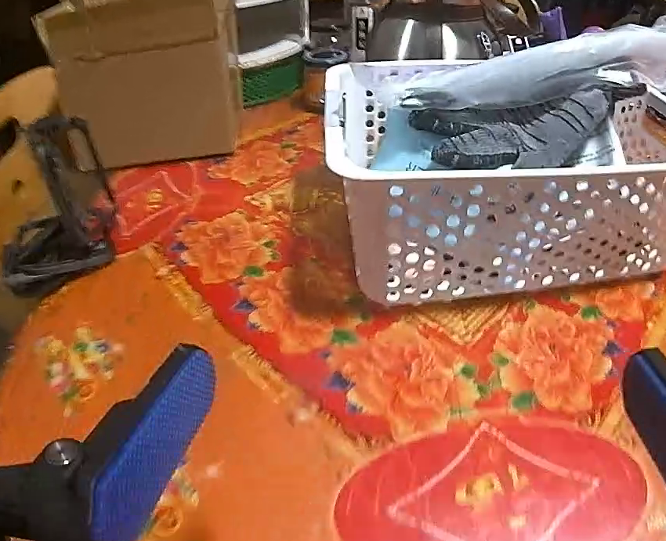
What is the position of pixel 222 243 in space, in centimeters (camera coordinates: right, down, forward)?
(-10.5, -2.3, 44.8)

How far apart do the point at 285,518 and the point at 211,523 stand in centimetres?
4.4

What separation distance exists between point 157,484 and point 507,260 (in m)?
0.306

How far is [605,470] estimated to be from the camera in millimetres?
262

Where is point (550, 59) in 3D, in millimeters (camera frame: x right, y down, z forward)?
(152, -150, 294)

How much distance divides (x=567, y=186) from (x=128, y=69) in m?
0.440

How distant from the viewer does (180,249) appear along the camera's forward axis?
43.8 centimetres

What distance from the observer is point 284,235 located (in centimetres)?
46.1

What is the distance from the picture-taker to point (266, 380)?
1.121 feet

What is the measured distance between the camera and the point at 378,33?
1.680 ft

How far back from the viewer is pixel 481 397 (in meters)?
0.321

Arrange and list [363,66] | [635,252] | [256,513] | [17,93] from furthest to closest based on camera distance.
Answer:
[17,93] > [363,66] > [635,252] > [256,513]

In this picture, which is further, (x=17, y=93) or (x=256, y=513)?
(x=17, y=93)

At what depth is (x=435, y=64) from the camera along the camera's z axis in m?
0.428

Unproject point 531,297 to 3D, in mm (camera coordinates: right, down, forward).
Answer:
(168, 25, 389)

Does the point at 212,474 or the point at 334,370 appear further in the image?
the point at 334,370

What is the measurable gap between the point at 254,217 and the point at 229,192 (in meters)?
0.052

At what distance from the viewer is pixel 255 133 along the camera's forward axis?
1.991 ft

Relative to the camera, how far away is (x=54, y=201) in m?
0.376

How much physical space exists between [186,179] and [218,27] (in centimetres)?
17.2

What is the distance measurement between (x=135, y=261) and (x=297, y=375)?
191 millimetres

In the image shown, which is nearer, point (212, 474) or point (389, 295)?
point (212, 474)

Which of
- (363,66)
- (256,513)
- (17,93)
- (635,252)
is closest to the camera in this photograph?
(256,513)
